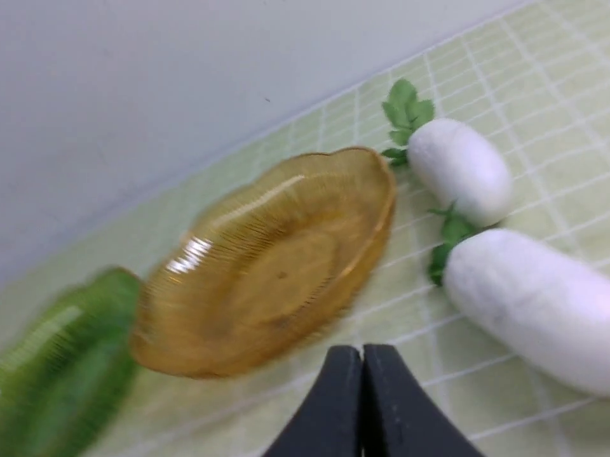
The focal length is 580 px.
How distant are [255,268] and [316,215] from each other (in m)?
0.072

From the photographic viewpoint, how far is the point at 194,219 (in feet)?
2.323

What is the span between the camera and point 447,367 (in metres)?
0.308

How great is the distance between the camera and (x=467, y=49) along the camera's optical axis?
65.9 centimetres

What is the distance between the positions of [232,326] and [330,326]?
10.5 centimetres

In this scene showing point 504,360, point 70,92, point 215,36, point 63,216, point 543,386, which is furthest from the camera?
point 63,216

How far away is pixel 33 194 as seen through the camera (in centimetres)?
91.9

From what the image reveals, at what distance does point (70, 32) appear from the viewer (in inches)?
30.17

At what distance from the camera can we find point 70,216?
0.937 m

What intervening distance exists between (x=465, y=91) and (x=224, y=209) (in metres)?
0.266

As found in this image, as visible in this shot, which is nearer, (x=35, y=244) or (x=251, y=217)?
(x=251, y=217)

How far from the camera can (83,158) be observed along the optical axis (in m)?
0.876

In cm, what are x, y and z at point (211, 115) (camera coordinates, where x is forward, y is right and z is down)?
(81.8, -13.0, -15.8)

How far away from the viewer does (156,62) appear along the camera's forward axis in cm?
78.1

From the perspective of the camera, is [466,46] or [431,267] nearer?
[431,267]

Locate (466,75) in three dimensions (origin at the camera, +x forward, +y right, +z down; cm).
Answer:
(60.0, 16.9, -16.1)

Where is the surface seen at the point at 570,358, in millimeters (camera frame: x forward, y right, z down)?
(226, 107, 53)

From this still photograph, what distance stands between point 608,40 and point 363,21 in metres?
0.309

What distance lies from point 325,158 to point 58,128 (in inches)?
19.61

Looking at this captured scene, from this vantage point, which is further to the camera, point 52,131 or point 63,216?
point 63,216

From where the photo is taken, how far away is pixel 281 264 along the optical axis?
494mm

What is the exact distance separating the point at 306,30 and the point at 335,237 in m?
0.364

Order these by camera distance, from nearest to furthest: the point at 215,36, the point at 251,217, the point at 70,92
1. the point at 251,217
2. the point at 215,36
3. the point at 70,92
